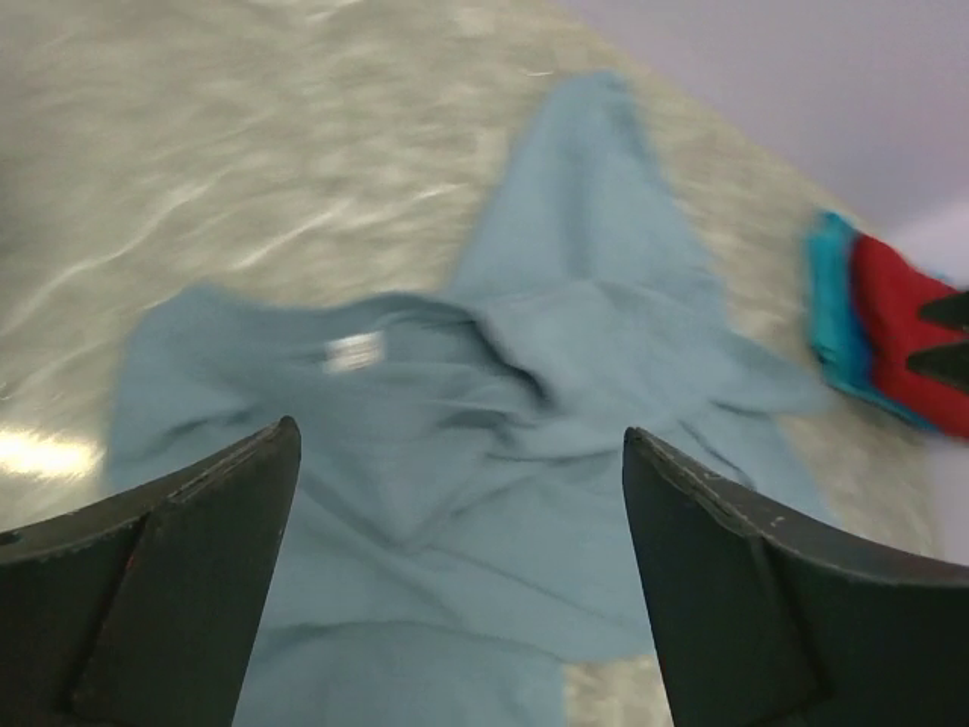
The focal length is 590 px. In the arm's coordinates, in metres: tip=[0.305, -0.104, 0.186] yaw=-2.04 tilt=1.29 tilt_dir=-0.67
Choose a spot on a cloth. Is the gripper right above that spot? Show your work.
Cloth: pixel (459, 561)
Going straight down, the gripper lands at: (266, 504)
Offset right in the picture ≈ 0.109 m
Offset up in the picture ≈ -0.023 m
Picture right, in the arm's axes = (cos(yaw), sin(yaw)) = (cos(-2.04), sin(-2.04)) = (-0.452, -0.892)
Picture up, in the arm's axes = (-sin(yaw), cos(yaw)) = (0.892, -0.452)
Move = offset right × picture right + offset up × picture up = 0.109 × (-0.452, -0.892) + (-0.023) × (0.892, -0.452) = (-0.070, -0.087) m
Target = tip + move = (0.305, -0.104) + (-0.070, -0.087) = (0.235, -0.191) m
Length of the move = √((-0.070)² + (-0.087)²) = 0.112 m
Lined up (within 0.02 m)? 0.112 ≥ 0.02, so no
